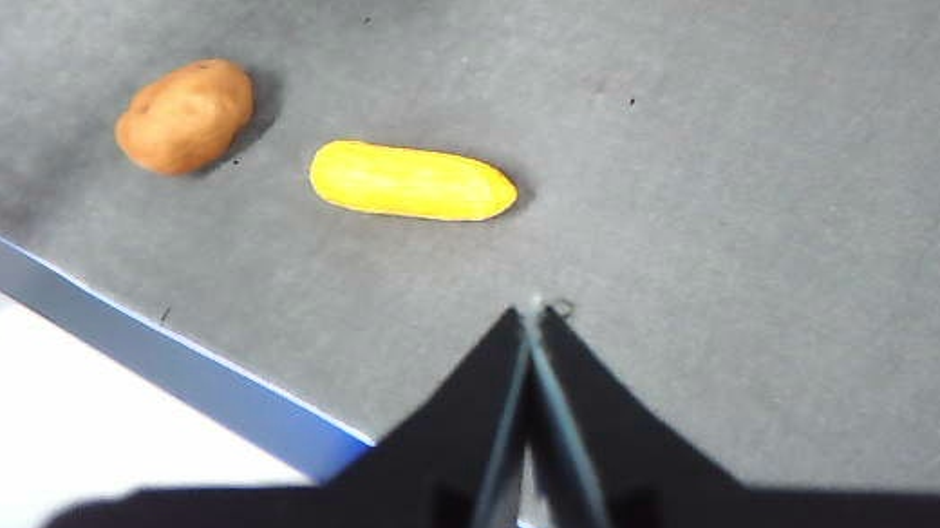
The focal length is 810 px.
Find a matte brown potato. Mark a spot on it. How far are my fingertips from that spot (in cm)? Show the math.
Where the fingertips would meet: pixel (532, 326), depth ≈ 13.4 cm
Matte brown potato: pixel (185, 116), depth ≈ 53.4 cm
Forward = object depth - fingertip depth = 53.4 - 13.4 = 40.0 cm
Right of the fingertips ≈ -22.7 cm
Down from the fingertips ≈ -6.0 cm
Straight-line distance = √(forward² + right² + down²) = √(40.0² + (-22.7)² + (-6.0)²) = 46.4 cm
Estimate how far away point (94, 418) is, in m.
0.51
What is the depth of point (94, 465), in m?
0.49
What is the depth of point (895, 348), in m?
0.43
